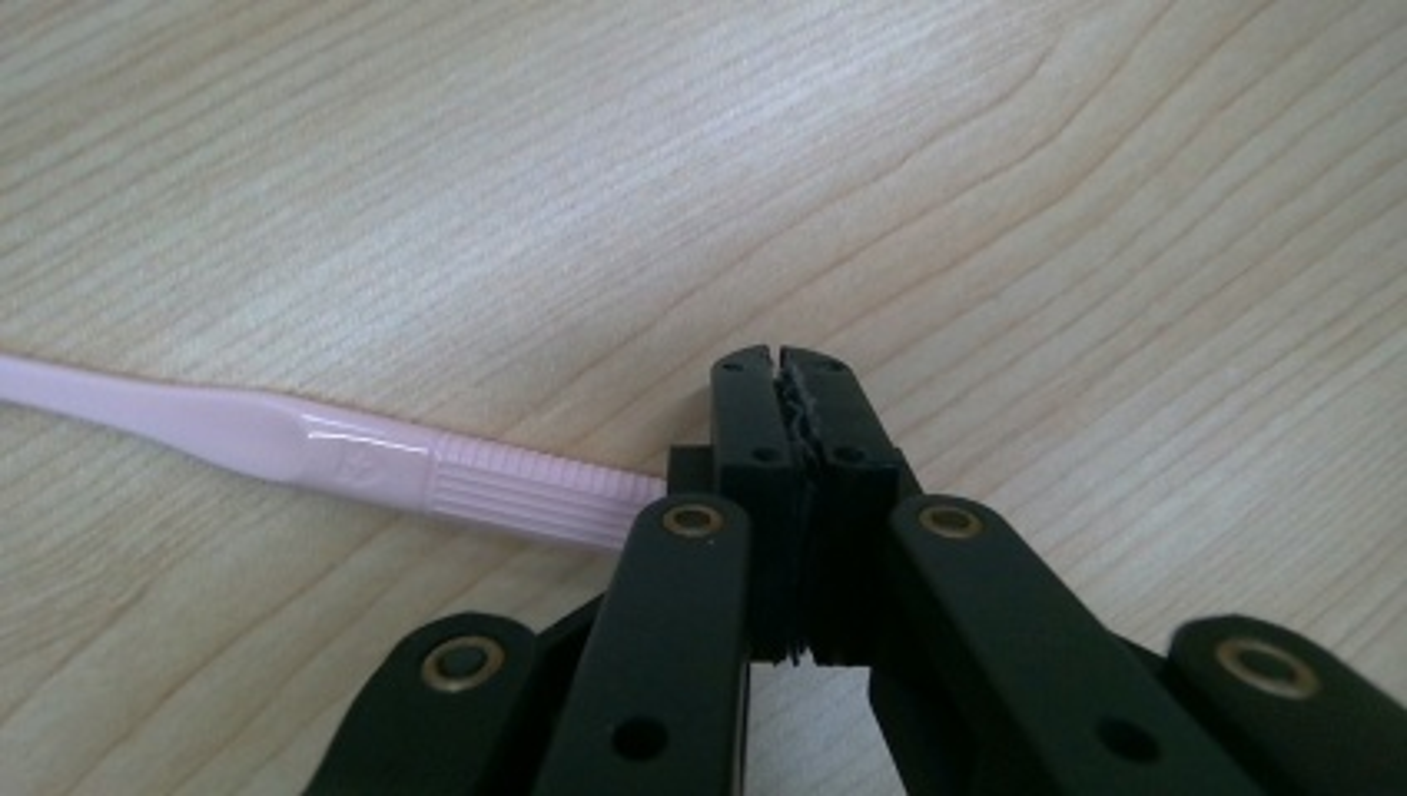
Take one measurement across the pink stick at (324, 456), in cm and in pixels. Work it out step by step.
Actual size ≈ 1.2 cm
Edges: (317, 490), (335, 409)
Apparent size = √((335 - 317)² + (490 - 409)²) = 83 px
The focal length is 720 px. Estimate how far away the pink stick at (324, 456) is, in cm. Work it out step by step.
Depth = focal length × actual size / apparent size = 720 × 1.2 / 83 = 10.4 cm
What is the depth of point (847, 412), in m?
0.084
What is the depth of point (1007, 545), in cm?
7.0
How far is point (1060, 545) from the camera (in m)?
0.120
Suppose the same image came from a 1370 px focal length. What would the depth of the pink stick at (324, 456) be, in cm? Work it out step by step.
Depth = focal length × actual size / apparent size = 1370 × 1.2 / 83 = 19.8 cm
